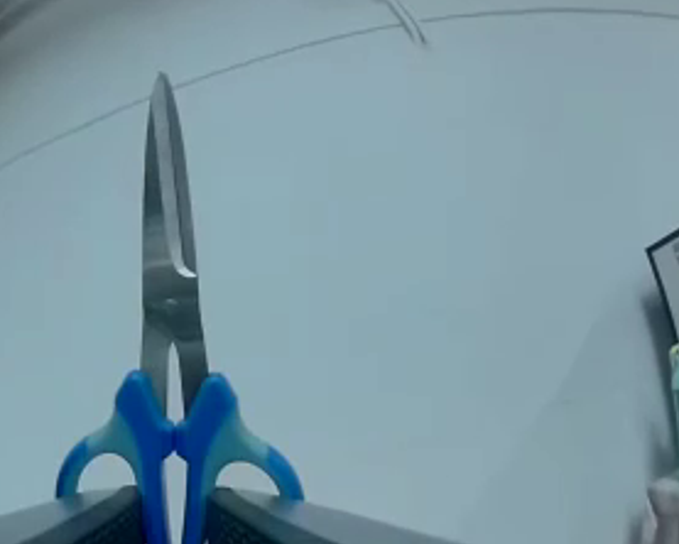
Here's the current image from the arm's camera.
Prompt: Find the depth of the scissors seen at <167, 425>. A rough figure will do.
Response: 4 in or so.

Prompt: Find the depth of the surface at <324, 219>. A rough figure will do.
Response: 38 in or so.

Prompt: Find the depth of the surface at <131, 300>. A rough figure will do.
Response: 34 in or so.

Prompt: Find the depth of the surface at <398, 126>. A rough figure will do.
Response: 42 in or so.

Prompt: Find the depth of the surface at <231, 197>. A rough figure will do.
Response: 39 in or so.

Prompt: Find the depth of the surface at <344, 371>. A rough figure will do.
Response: 33 in or so.

